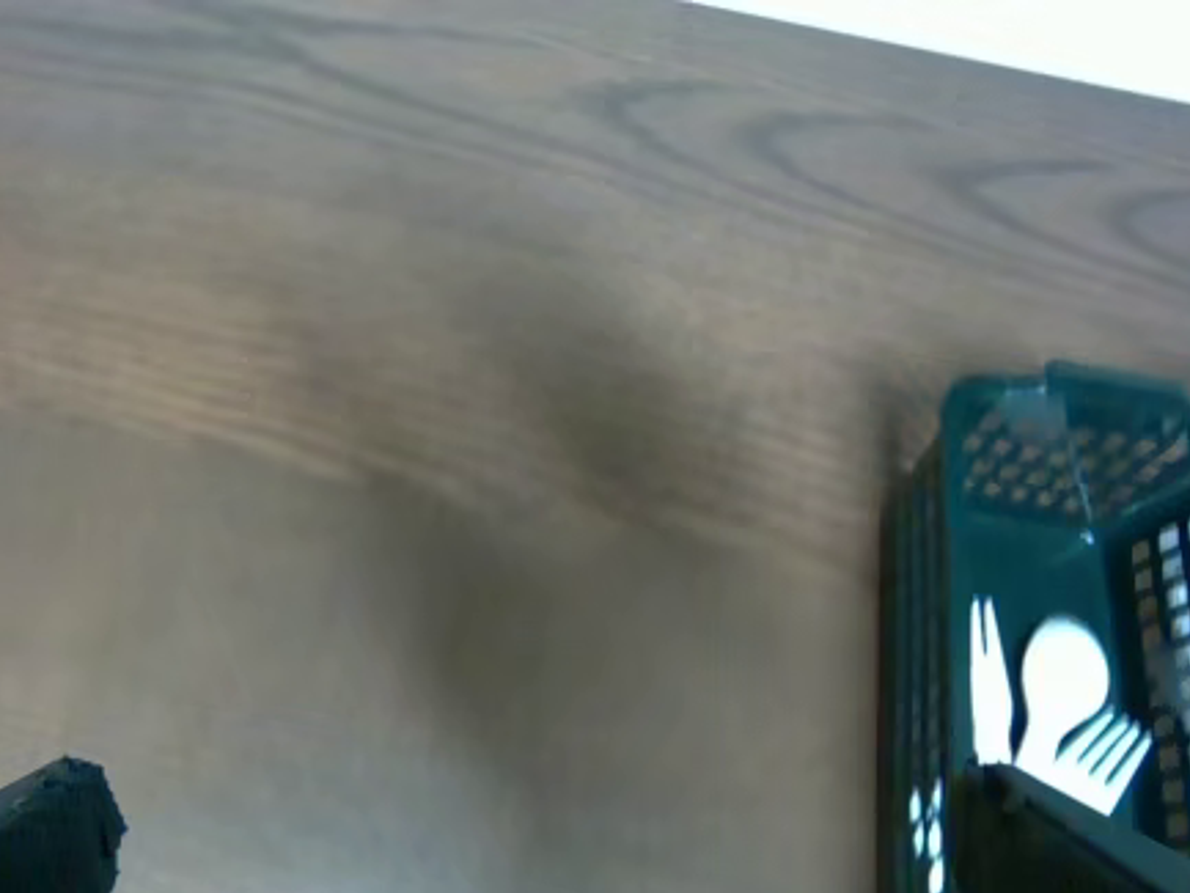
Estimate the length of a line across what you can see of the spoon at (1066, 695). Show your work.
Real size ≈ 3.4 cm
Edge pixels: (1027, 693), (1106, 698)
Size in pixels = √((1106 - 1027)² + (698 - 693)²) = 79 px
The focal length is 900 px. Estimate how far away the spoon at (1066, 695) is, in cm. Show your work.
Depth = focal length × real size / size in pixels = 900 × 3.4 / 79 = 38.7 cm
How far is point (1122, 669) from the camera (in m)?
0.375
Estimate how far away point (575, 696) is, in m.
0.358
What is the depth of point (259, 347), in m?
0.412
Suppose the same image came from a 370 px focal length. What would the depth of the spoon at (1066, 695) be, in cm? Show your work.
Depth = focal length × real size / size in pixels = 370 × 3.4 / 79 = 15.9 cm
